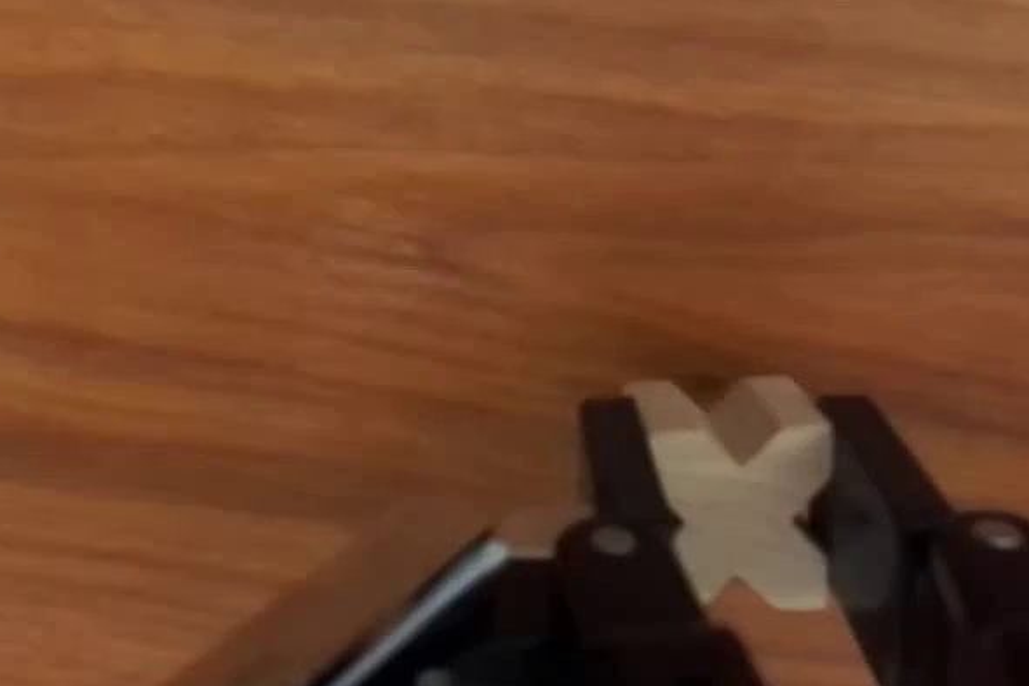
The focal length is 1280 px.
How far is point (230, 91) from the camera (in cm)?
18.5
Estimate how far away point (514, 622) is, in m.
0.12
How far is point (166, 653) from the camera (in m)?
0.21
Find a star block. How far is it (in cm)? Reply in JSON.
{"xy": [749, 507], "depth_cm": 16.1}
